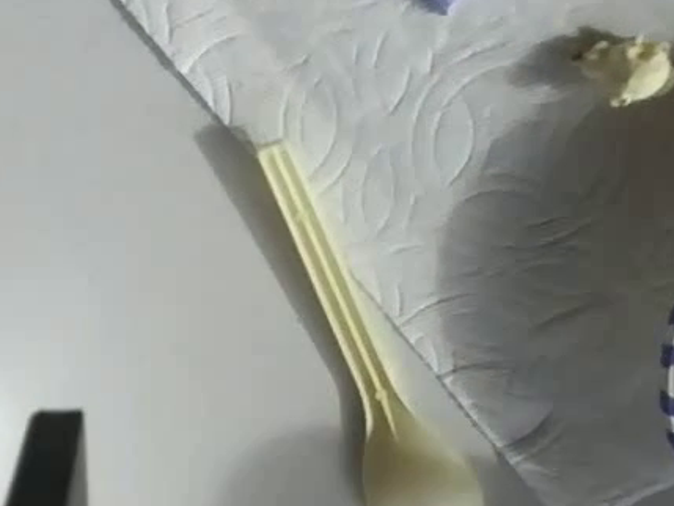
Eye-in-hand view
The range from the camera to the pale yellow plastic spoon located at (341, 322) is 14.0in.
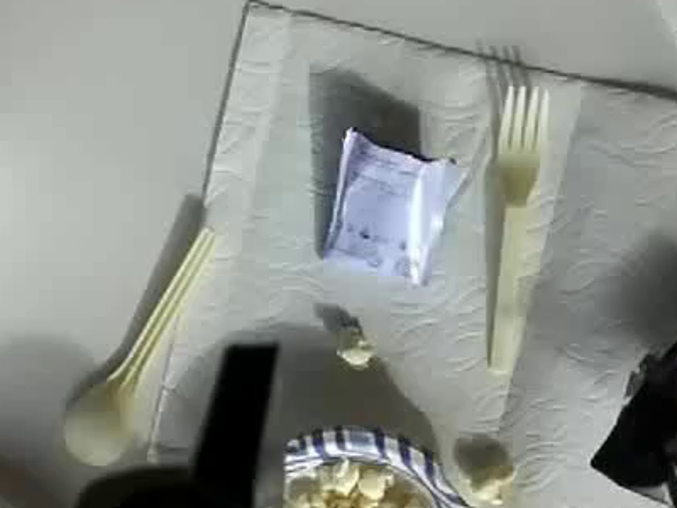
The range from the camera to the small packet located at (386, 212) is 25.4in.
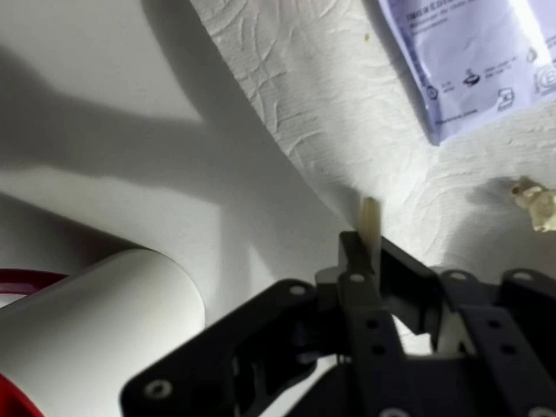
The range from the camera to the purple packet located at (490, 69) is 6.7in.
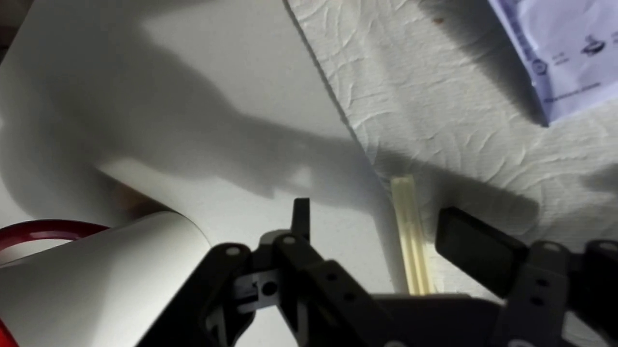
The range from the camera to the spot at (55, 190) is 12.1in.
